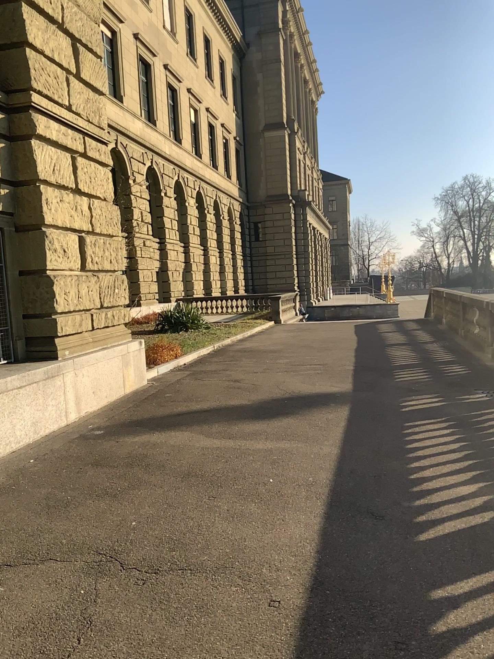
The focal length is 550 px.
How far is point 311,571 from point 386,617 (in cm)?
53

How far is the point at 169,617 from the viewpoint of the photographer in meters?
2.58

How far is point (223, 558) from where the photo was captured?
10.4 feet

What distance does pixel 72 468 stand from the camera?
4758 mm

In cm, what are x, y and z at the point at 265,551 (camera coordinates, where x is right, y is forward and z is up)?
(11, 324, -136)

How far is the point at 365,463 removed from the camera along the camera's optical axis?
4727 millimetres

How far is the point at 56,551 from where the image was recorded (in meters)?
3.28

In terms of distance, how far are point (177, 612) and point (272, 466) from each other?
6.96 ft

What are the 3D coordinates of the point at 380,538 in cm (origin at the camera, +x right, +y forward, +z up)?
(84, 339, -134)

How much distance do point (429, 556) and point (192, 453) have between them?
2.38 m

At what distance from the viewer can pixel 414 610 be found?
104 inches

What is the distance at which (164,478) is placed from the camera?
14.2ft

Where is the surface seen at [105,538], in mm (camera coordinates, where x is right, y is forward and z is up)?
(-874, 3398, -1342)

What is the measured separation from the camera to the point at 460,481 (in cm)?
425

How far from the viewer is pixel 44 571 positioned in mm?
3018
